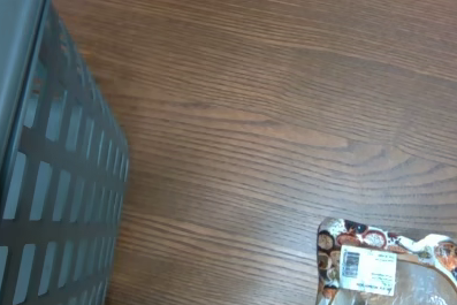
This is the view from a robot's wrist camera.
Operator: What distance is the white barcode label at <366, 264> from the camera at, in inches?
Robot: 13.3 inches
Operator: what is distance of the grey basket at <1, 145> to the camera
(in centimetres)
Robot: 10.6 centimetres
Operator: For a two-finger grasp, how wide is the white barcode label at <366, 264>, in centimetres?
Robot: 4.9 centimetres
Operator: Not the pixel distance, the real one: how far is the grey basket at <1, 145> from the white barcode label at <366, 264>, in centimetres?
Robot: 30.3 centimetres
